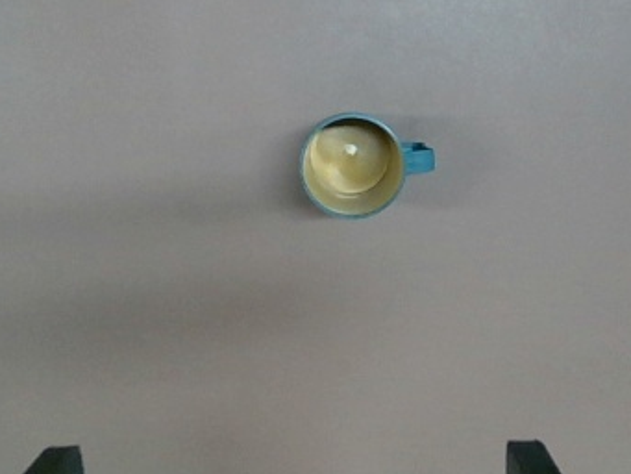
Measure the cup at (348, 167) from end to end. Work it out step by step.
Physical size ≈ 9.2 cm
Opposite edges: (310, 199), (392, 133)
Size in pixels = √((392 − 310)² + (199 − 133)²) = 105 px
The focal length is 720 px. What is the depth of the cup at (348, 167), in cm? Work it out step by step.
Depth = focal length × physical size / size in pixels = 720 × 9.2 / 105 = 63.1 cm
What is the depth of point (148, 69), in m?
0.64
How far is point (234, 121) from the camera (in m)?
0.64
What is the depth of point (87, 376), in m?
0.68
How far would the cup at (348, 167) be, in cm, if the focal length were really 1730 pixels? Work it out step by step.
Depth = focal length × physical size / size in pixels = 1730 × 9.2 / 105 = 151.6 cm
